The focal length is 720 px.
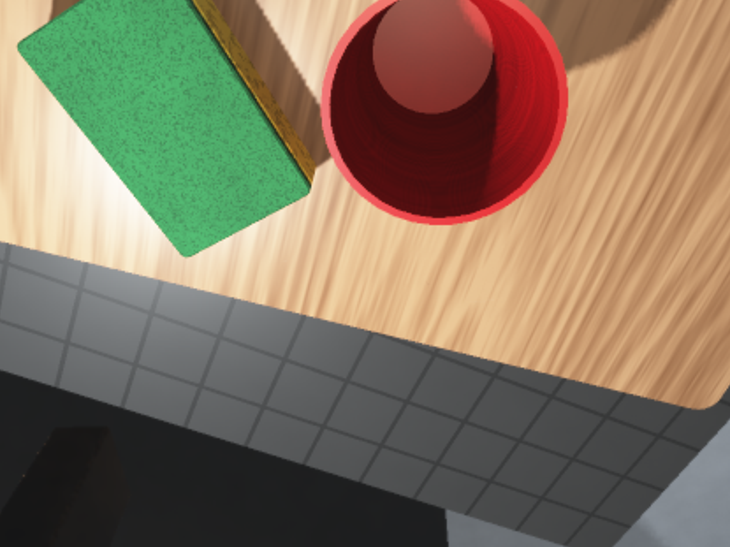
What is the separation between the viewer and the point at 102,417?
0.75 m

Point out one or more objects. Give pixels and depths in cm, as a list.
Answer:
- sponge [173,102]: 31.3 cm
- cup [444,101]: 33.6 cm

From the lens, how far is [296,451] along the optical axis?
0.46 m

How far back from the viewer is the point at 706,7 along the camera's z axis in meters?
0.32

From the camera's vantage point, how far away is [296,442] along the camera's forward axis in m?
0.45

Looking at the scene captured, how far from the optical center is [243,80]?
31.2 cm

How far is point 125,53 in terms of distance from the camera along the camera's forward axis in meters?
0.30

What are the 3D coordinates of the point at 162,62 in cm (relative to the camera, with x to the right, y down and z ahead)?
(-8.3, -8.6, 30.5)

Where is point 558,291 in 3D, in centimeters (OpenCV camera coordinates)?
(10.5, 1.0, 38.8)

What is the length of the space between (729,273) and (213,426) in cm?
31.2

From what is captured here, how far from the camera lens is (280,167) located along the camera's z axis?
0.33 metres

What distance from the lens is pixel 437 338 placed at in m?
0.41
